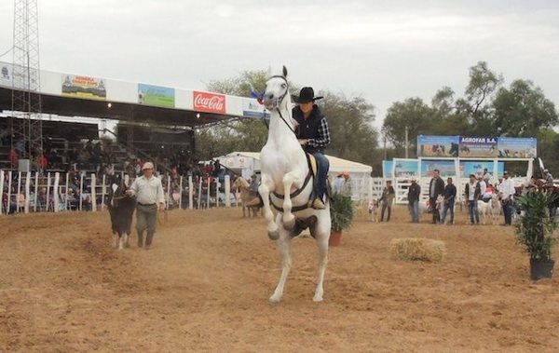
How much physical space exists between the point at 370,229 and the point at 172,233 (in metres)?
6.64

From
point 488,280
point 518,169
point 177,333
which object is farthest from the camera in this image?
point 518,169

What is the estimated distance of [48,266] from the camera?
1151 centimetres

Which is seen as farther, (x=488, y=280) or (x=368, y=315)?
(x=488, y=280)

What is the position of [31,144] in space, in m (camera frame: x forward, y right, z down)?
(29.30, -11.01, -1.40)

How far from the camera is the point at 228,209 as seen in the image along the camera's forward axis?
32594 mm

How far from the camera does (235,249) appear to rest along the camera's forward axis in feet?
51.0

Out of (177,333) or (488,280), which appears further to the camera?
(488,280)

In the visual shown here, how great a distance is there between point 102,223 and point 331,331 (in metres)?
15.9

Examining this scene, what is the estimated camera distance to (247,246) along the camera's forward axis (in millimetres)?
16172

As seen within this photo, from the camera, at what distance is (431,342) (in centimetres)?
651

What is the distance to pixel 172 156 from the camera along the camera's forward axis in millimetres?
42062

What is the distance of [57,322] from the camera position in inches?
288

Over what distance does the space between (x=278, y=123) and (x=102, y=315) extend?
3.19 metres

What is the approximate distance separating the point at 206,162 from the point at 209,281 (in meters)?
36.7

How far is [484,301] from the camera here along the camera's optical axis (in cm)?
891

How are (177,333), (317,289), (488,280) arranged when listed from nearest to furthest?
(177,333), (317,289), (488,280)

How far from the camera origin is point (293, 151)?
8391 millimetres

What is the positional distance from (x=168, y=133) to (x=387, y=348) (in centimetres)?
3887

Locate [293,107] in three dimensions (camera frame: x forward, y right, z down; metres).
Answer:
(9.77, 0.20, -1.02)

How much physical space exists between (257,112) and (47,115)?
1258 cm

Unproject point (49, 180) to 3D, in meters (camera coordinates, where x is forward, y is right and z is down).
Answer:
(26.00, -9.04, 0.15)

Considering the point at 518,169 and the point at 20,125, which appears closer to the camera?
the point at 20,125
